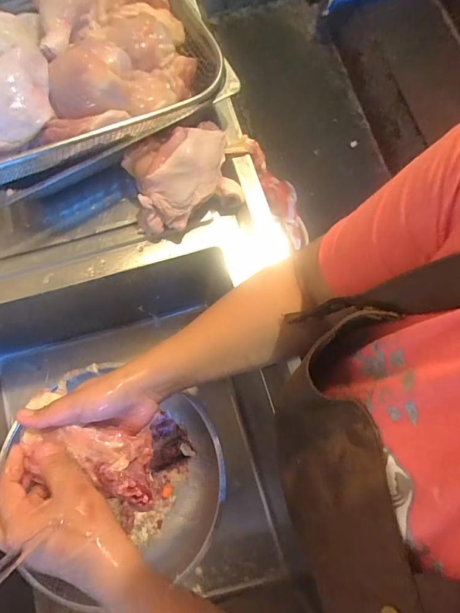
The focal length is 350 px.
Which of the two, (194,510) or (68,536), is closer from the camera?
(68,536)

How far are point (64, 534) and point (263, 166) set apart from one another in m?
0.460

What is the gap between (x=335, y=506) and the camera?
0.763ft

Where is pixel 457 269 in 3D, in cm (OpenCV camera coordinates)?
(11.3, -1.8, 19.4)

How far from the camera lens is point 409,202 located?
22.7cm

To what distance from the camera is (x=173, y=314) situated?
596mm

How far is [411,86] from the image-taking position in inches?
59.73

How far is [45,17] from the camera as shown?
36.2 cm

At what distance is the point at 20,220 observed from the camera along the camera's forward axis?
41.8cm

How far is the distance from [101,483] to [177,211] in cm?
29.3

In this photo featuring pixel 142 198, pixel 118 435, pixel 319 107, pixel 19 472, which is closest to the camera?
pixel 19 472

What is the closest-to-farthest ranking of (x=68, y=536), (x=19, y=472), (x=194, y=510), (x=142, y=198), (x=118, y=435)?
(x=68, y=536) < (x=19, y=472) < (x=118, y=435) < (x=142, y=198) < (x=194, y=510)

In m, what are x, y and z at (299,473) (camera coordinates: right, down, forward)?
(0.051, 0.131, 0.275)

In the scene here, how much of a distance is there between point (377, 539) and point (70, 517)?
0.701ft

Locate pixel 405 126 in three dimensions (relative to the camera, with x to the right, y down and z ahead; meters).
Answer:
(0.683, -0.716, 1.523)

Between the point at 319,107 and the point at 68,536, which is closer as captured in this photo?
the point at 68,536

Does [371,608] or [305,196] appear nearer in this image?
[371,608]

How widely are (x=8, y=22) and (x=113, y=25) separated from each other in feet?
0.376

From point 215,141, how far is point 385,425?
34.7cm

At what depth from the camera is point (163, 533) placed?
506mm

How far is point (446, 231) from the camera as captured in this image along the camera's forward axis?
207 mm

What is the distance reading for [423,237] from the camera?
21.9 centimetres

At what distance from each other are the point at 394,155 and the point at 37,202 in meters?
1.555
